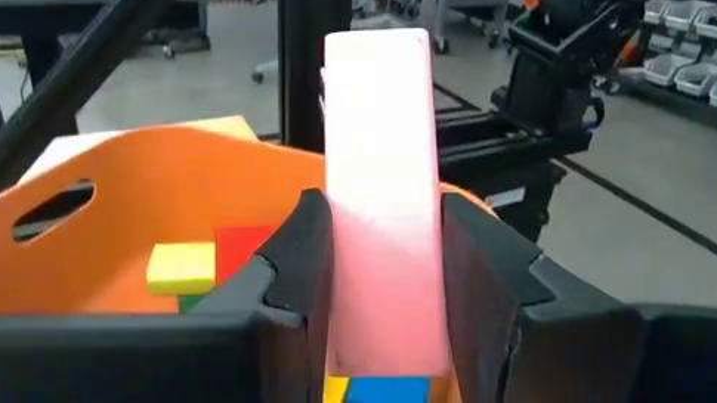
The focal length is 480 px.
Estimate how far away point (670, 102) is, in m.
2.791
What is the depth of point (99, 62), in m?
0.245
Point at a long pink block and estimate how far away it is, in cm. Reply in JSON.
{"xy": [376, 123], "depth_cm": 10.2}
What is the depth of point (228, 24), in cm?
381.2
